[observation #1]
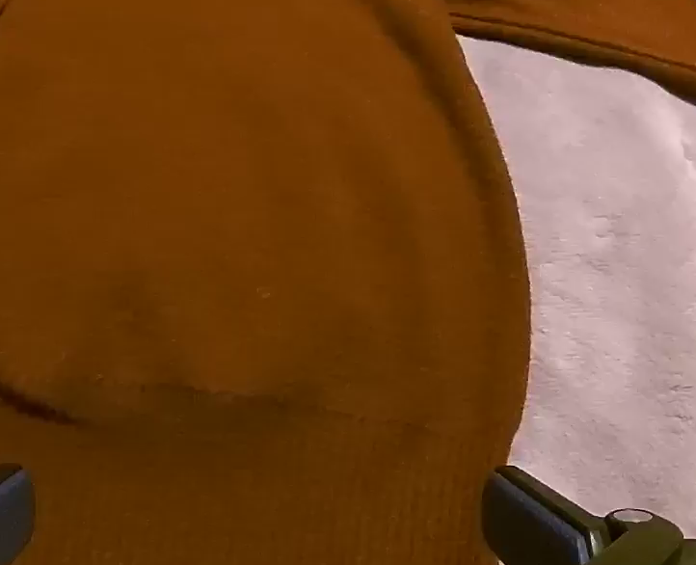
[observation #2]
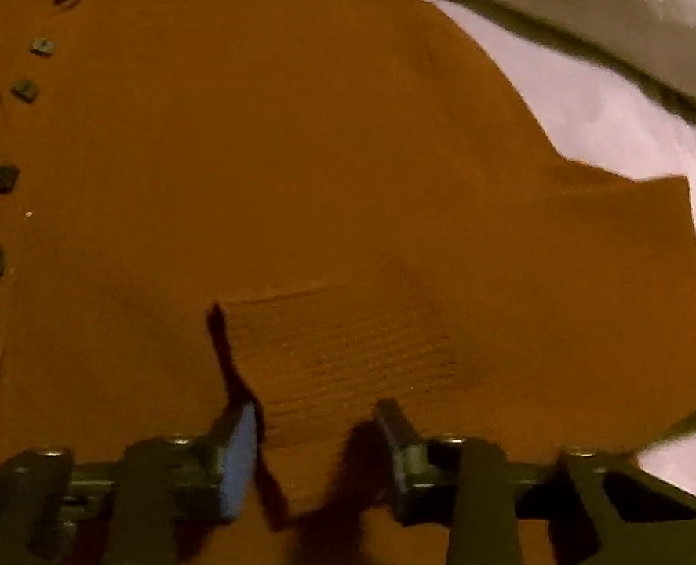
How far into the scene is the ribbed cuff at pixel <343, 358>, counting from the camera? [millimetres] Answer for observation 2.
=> The ribbed cuff at pixel <343, 358> sits about 174 mm away.
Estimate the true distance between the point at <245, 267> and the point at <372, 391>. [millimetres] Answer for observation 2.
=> Roughly 54 mm.
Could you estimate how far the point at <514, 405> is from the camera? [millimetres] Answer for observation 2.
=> 186 mm, roughly.
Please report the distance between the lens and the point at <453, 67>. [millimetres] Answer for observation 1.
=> 308 mm from the camera.
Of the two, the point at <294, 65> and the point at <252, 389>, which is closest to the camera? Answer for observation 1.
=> Going with the point at <252, 389>.
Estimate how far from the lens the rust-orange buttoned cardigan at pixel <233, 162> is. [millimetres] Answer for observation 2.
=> Close to 198 mm.
